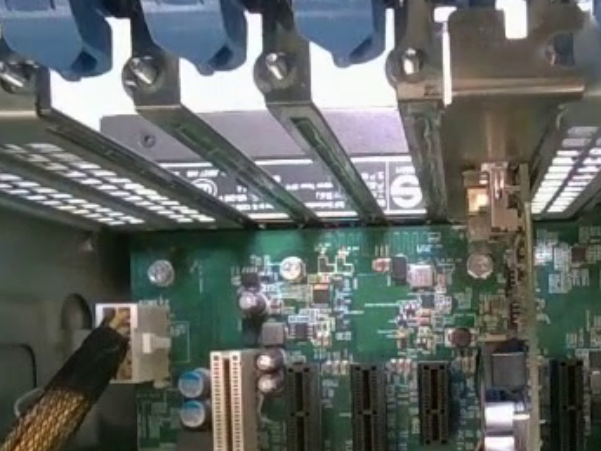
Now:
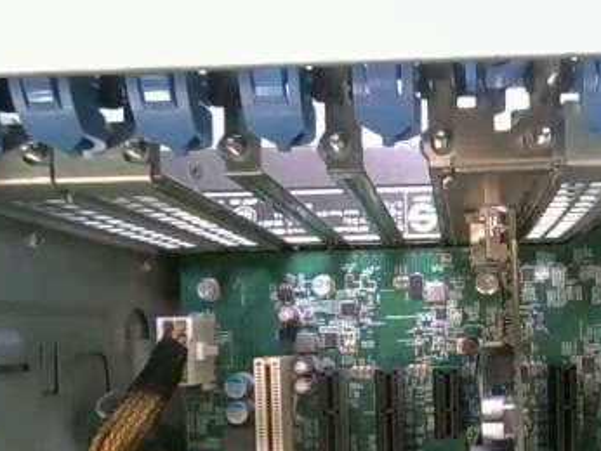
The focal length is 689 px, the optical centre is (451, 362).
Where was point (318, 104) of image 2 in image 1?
[251, 16]
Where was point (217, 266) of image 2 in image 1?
[172, 246]
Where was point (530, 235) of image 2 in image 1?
[532, 206]
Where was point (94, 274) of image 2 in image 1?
[15, 252]
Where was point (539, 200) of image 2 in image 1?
[540, 154]
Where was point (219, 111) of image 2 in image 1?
[123, 25]
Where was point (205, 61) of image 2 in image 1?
out of view
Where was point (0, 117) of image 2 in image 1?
out of view
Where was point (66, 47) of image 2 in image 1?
out of view
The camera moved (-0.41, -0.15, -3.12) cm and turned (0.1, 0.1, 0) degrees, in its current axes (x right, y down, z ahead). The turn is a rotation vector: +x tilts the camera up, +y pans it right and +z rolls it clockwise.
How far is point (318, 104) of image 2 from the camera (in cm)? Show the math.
Same point in image 1: (251, 16)
Lens distortion: small
Corrected for the turn = (251, 16) rotated by (-0.1, -0.1, 0) degrees = (250, 17)
Parallax in y = 17 - 104 = -87 px
Pixels from centre = 17 - 362 = -345 px
Depth = (focal length * move down - pixels from centre * move ahead) / parallax = (689 * (-0.15) - (-345) * (-3.12)) / (-87) = (-103.35 - 1076.4) / (-87) = -1179.75 / (-87) = 13.6 cm
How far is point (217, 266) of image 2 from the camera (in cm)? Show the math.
Same point in image 1: (172, 246)
Lens distortion: small
Corrected for the turn = (172, 246) rotated by (-0.1, -0.1, 0) degrees = (171, 247)
Parallax in x = 171 - 217 = -46 px
Pixels from centre = 171 - 451 = -280 px
Depth = (focal length * move right - pixels from centre * move ahead) / parallax = (689 * (-0.41) - (-280) * (-3.12)) / (-46) = (-282.49 - 873.6) / (-46) = -1156.09 / (-46) = 25.1 cm
